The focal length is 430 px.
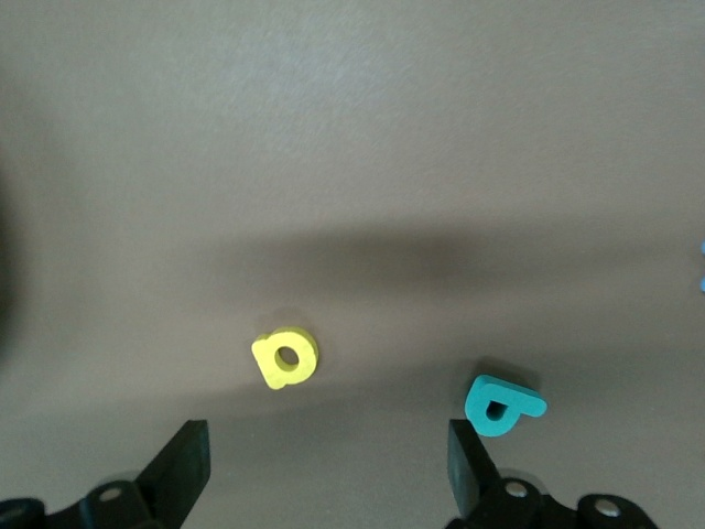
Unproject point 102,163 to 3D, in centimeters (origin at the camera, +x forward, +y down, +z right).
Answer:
(16.9, -4.2, -10.1)

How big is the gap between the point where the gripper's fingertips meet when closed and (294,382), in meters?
0.030

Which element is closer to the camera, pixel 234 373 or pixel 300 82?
pixel 300 82

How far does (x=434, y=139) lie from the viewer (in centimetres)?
16.6

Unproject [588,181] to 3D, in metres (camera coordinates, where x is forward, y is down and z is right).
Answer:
(0.170, -0.035, 0.093)

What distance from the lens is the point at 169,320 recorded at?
0.185 metres

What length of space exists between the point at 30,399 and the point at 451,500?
0.203 meters

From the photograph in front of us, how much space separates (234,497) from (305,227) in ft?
0.452

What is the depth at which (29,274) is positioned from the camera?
18.0 cm

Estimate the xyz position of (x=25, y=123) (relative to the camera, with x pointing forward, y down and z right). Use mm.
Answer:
(165, -57, -129)

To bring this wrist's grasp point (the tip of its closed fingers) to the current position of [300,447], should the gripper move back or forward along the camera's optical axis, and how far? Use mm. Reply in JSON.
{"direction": "forward", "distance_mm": 36}

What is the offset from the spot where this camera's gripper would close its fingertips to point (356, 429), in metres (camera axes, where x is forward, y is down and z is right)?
(0.033, 0.012, 0.011)

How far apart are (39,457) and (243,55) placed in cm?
20.6

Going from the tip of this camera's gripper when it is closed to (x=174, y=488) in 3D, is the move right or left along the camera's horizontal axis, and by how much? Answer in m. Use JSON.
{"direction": "left", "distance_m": 0.042}

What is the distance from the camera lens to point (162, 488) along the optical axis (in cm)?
11.6

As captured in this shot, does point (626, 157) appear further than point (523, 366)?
No

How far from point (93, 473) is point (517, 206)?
230mm

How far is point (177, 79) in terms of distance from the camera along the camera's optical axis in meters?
0.162

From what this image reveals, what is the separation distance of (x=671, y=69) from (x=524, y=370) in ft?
0.432

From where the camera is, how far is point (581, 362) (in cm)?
18.9

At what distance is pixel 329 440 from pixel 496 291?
102mm

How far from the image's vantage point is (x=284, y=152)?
0.168 meters

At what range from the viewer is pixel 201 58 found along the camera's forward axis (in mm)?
160

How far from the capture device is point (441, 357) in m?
0.188
